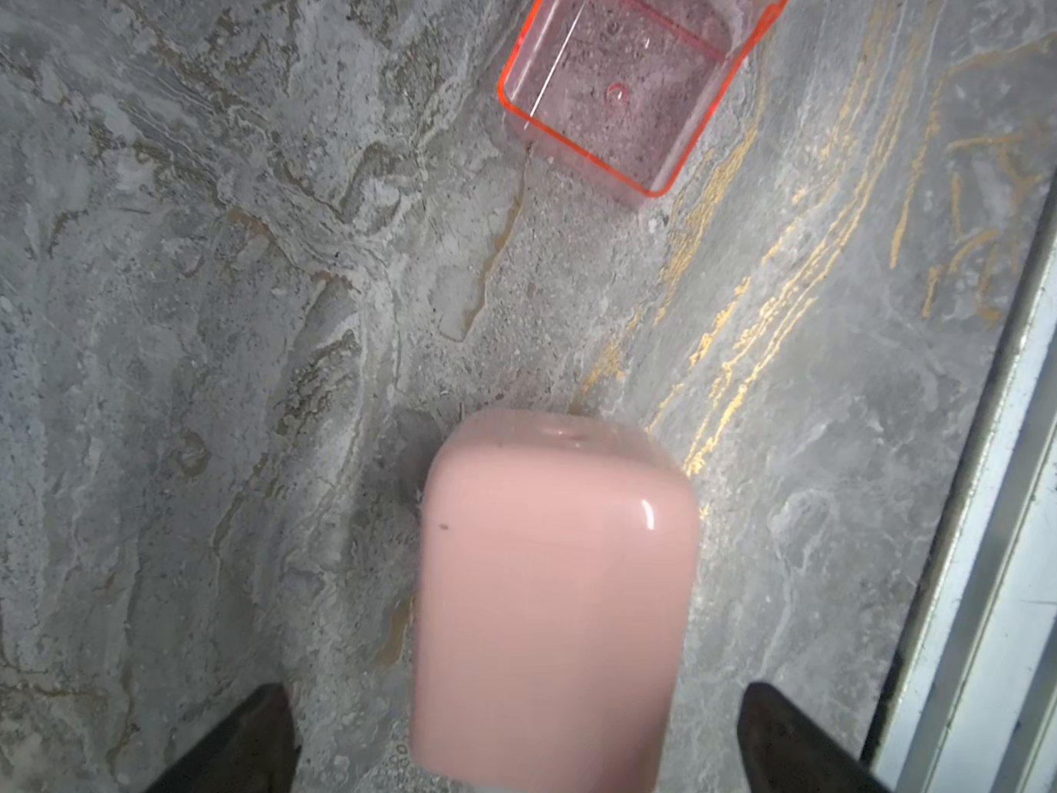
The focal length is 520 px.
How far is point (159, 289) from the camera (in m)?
0.169
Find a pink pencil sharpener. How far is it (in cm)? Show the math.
Location: (561, 504)
Edges: (419, 590), (686, 620)
Apparent size = √((686 - 419)² + (620 - 590)²) = 269 px
Physical size ≈ 4.9 cm
Distance from the camera = focal length · physical size / apparent size = 520 · 4.9 / 269 = 9.5 cm
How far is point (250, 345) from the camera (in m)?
0.170
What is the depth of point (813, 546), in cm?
17.2
